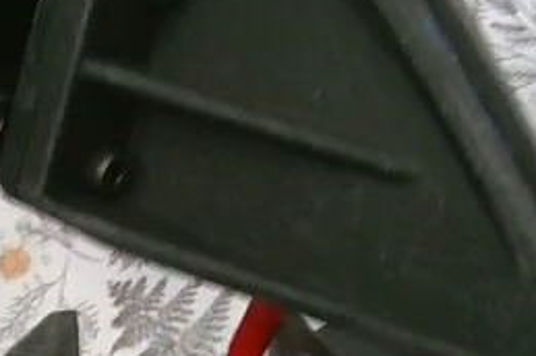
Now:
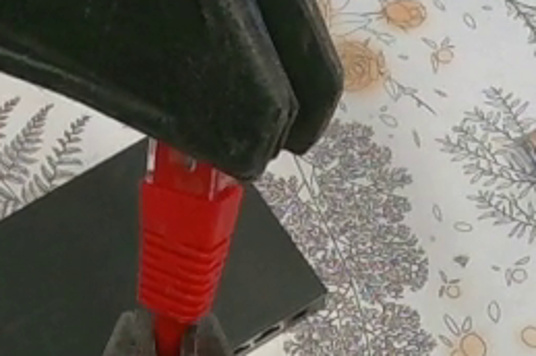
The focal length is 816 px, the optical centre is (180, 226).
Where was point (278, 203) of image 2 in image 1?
out of view
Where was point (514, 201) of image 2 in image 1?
out of view
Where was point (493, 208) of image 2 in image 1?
out of view
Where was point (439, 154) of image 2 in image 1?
out of view
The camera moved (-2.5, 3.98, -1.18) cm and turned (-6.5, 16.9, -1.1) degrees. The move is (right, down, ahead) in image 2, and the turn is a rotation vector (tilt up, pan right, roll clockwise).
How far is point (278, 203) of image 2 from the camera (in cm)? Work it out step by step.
In image 1: out of view, so can't triangulate
Depth by eye: about 36.4 cm
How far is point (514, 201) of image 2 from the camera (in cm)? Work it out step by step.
In image 1: out of view, so can't triangulate
Depth by eye: about 35.2 cm
